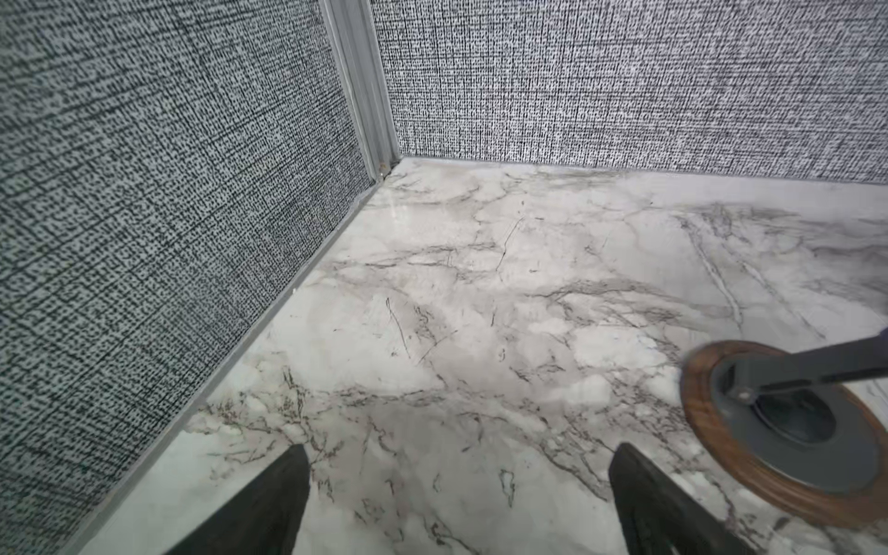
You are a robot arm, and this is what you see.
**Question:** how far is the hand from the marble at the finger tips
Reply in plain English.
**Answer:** The marble is located 124 mm from the end effector's fingertips.

